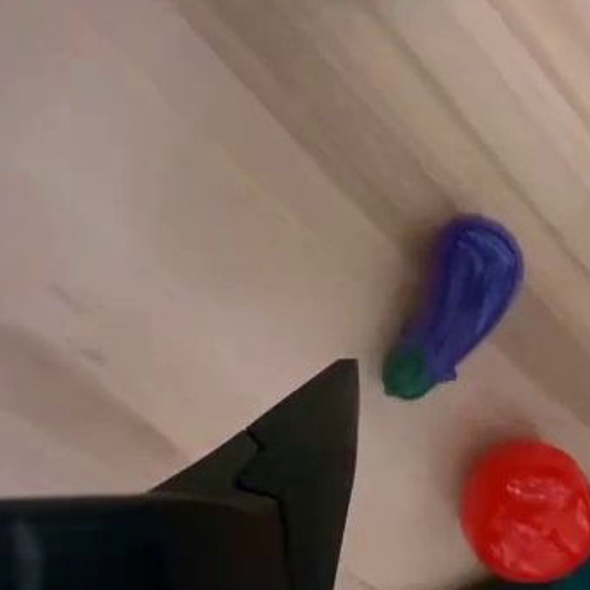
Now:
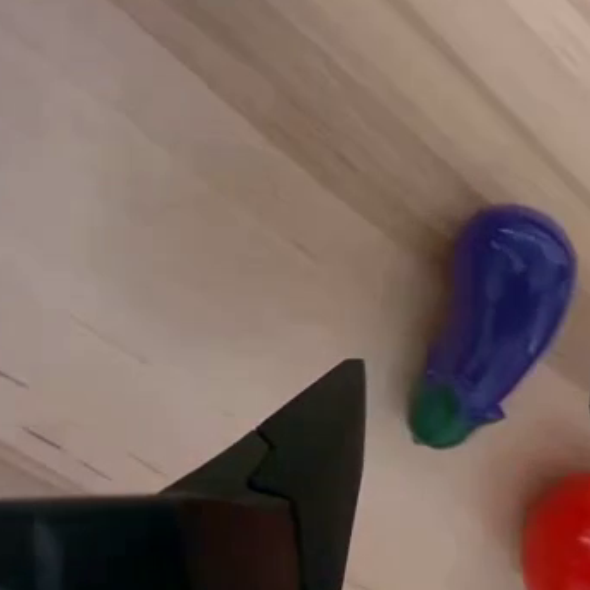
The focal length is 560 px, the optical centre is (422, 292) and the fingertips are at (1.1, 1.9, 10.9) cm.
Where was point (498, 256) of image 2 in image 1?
[463, 253]
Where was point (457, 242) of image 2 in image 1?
[432, 239]
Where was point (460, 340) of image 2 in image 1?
[429, 316]
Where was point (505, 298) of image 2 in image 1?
[465, 286]
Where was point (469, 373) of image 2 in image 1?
[433, 341]
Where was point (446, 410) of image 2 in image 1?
[413, 369]
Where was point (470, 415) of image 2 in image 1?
[432, 375]
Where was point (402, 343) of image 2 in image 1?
[383, 313]
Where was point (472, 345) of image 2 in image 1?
[438, 321]
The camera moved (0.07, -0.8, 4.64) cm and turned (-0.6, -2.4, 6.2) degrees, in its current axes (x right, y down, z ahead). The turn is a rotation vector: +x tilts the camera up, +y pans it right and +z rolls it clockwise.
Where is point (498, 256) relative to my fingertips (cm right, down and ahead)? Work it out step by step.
In image 1: (463, 253)
Lens distortion: small
With the camera's turn undone = (463, 253) rotated by (0.6, 2.4, -6.2) degrees = (482, 241)
Disparity in x = 482 − 498 = -16 px
Pixels from centre = 482 − 422 = 60 px
Depth = (focal length × move right − pixels from centre × move ahead) ÷ disparity = (560 × 0.07 − 60 × 4.64) ÷ (-16) = (39.2 − 278.4) ÷ (-16) = -239.2 ÷ (-16) = 14.9 cm
Right of the camera = (x − centre x) × depth ÷ focal length = (498 − 422) × 14.9 ÷ 560 = 2.0 cm
Down from the camera = (y − centre y) × depth ÷ focal length = (256 − 292) × 14.9 ÷ 560 = -1.0 cm
Offset = (right, down, depth) − fingertips = (2.0, -1.0, 14.9) − (1.1, 1.9, 10.9) = (0.9, -2.9, 4.0) cm
Between the fingers? no
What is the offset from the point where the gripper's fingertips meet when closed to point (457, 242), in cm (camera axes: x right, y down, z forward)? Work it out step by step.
In image 1: (432, 239)
Lens distortion: small, but the point shifts too little to triangulate reliably
Estimated depth ≈ 15.7 cm
Right of the camera = (x − centre x) × depth ÷ focal length = (457 − 422) × 15.7 ÷ 560 = 1.0 cm
Down from the camera = (y − centre y) × depth ÷ focal length = (242 − 292) × 15.7 ÷ 560 = -1.4 cm
Offset = (right, down, depth) − fingertips = (1.0, -1.4, 15.7) − (1.1, 1.9, 10.9) = (-0.1, -3.3, 4.8) cm
Between the fingers? no
